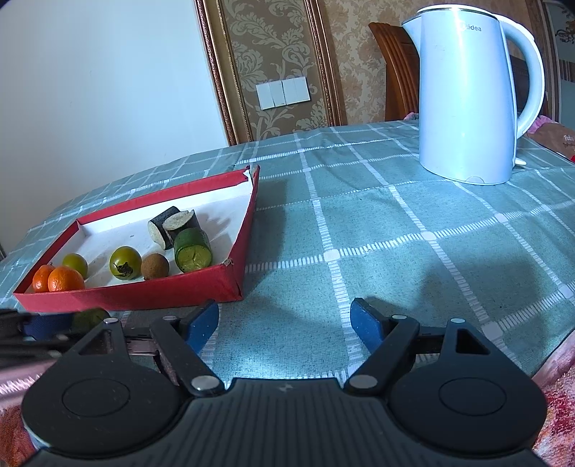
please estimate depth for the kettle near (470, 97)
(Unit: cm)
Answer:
About 22.4cm.
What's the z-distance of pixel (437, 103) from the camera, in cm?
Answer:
About 26.0cm from the camera.
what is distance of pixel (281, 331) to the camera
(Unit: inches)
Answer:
6.4in.
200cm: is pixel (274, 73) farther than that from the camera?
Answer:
No.
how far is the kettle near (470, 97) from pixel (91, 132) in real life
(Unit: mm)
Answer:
Around 1071mm, point to point.
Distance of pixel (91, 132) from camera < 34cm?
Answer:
No.
